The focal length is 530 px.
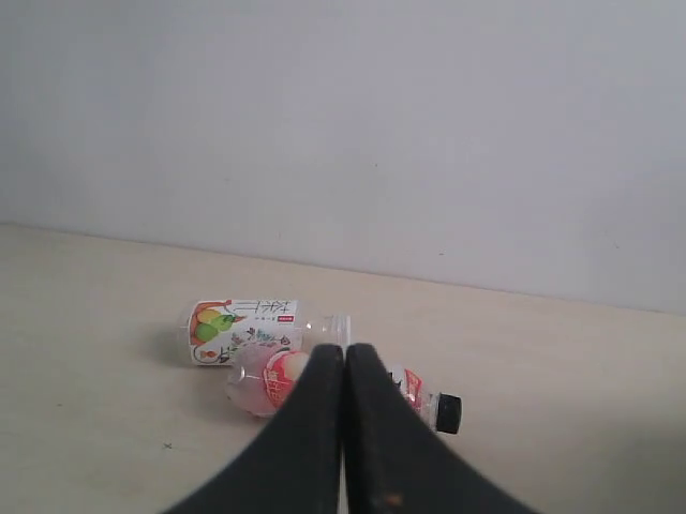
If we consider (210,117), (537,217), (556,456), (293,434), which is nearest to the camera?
(293,434)

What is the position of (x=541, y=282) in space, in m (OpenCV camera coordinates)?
(0.260, 0.060, 0.688)

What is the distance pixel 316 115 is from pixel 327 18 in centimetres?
11.9

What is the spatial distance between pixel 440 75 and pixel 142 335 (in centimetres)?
47.1

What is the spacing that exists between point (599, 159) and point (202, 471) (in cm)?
52.2

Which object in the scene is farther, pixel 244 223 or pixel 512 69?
pixel 244 223

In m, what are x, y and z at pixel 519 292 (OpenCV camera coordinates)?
(0.237, 0.076, 0.707)

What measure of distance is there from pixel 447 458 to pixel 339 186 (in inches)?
26.36

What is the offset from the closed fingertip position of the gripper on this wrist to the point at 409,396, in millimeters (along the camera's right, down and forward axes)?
(58, 103, 323)

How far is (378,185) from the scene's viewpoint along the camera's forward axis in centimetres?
71.3

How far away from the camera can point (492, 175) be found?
0.65 metres

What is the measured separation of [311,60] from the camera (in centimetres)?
67.5

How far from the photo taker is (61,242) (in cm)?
91.9

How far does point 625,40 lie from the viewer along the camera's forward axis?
21.49 inches

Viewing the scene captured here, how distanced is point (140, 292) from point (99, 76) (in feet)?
1.11

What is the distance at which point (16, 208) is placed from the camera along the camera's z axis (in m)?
1.00

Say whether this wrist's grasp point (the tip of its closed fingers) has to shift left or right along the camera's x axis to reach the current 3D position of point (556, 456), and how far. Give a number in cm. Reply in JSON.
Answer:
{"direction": "right", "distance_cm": 18.2}

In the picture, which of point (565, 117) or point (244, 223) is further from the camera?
point (244, 223)

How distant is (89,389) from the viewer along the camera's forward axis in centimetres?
54.5

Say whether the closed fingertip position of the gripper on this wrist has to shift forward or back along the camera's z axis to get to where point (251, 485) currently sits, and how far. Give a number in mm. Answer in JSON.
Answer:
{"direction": "back", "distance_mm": 54}

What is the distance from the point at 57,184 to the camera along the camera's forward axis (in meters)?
0.93

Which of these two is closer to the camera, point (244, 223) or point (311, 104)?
point (311, 104)

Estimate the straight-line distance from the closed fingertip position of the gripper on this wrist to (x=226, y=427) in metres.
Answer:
0.41

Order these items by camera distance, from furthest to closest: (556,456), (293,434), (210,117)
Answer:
(210,117)
(556,456)
(293,434)

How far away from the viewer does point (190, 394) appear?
53.2cm

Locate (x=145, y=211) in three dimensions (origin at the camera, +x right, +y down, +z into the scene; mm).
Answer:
(-327, -41, 887)

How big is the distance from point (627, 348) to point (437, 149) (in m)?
0.31
